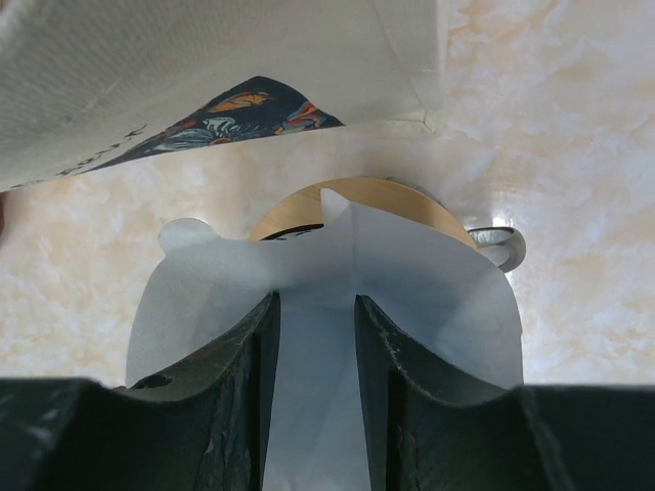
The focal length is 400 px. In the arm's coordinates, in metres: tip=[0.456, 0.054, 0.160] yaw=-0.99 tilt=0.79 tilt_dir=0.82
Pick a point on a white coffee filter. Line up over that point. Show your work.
White coffee filter: pixel (420, 297)
Going straight down, the gripper lands at: (319, 300)
Offset right in the image ≈ 0.038 m
Offset up in the image ≈ 0.003 m
Image right, in the arm's axes = (cos(yaw), sin(yaw)) = (cos(-0.99), sin(-0.99)) = (0.549, -0.836)
Image up, in the arm's axes = (-sin(yaw), cos(yaw)) = (0.836, 0.549)
Move = offset right * image right + offset up * image up = 0.038 * (0.549, -0.836) + 0.003 * (0.836, 0.549) = (0.023, -0.030) m
New position = tip + move = (0.456, 0.054) + (0.023, -0.030) = (0.479, 0.024) m
Distance to move = sqrt(0.023^2 + (-0.030)^2) = 0.038 m
Already lined up (within 0.02 m)? 0.038 >= 0.02, so no
